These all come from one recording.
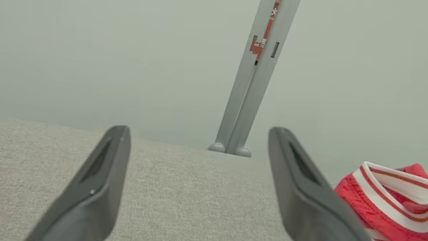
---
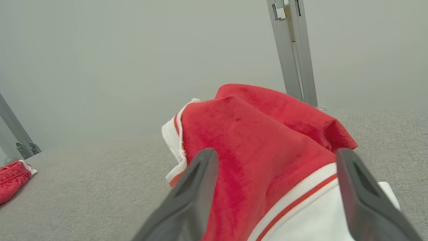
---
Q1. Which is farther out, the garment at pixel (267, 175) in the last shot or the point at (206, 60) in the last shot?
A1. The point at (206, 60) in the last shot, by depth.

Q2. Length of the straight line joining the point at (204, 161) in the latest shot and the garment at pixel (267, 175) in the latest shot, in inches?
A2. Somewhere around 4.1 in.

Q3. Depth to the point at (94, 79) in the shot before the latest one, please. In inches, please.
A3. 27.9 in, roughly.

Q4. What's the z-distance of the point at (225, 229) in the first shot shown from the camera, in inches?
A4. Its depth is about 13.5 in.

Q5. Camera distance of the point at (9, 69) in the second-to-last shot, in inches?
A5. Depth: 26.3 in.

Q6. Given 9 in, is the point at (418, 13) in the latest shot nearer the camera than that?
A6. no

